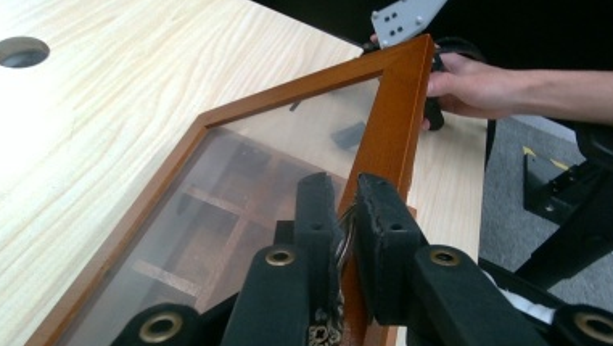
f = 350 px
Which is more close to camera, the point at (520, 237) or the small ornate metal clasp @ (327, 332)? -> the small ornate metal clasp @ (327, 332)
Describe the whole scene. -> A brown wooden box with a clear-paneled lid and inner compartments sits on a pale wood-grain table. Black gripper jaws reach in from the bottom near the front edge of the lid, while a person's hand holds another device at the upper right. A grey floor is visible beyond the table.
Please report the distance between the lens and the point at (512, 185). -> roughly 55.1 inches
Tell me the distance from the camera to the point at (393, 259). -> roughly 3.0 inches
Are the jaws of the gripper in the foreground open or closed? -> Nearly closed
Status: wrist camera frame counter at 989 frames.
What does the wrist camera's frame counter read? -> The wrist camera's frame counter reads 989 frames.
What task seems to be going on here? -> Someone seems to be using grippers to handle the lid of a wooden box, perhaps to open or close it.
